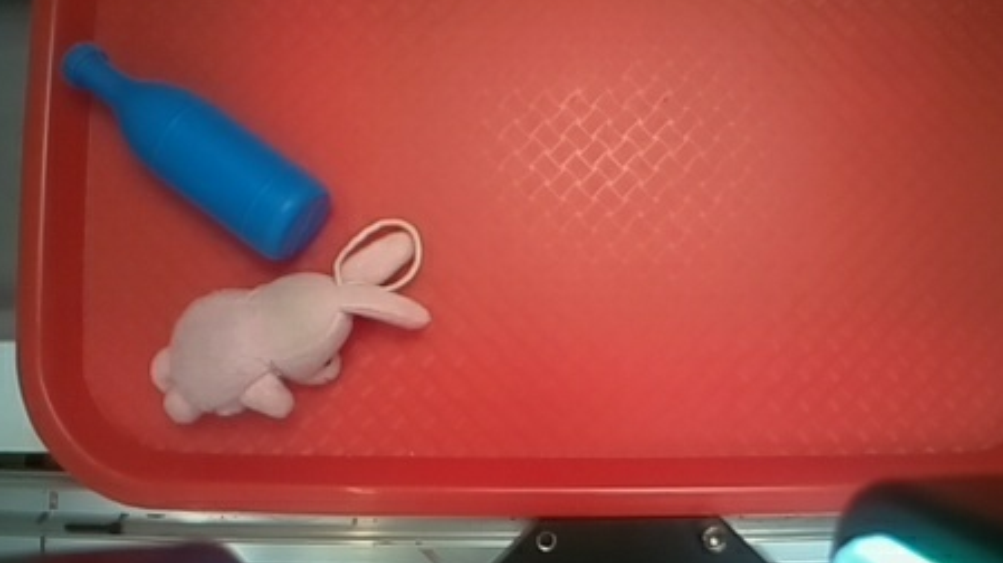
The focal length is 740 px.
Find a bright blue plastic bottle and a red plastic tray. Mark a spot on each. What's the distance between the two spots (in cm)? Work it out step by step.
Bright blue plastic bottle: pixel (220, 164), depth ≈ 25.1 cm
Red plastic tray: pixel (731, 112), depth ≈ 28.6 cm
Difference in the image plane ≈ 18.6 cm
Depth difference = 28.6 − 25.1 = 3.5 cm
Distance = √(difference in the image plane² + depth difference²) = √(18.6² + 3.5²) = 18.9 cm
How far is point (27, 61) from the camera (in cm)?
29.0
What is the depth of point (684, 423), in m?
0.280
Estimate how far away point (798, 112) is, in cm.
28.6
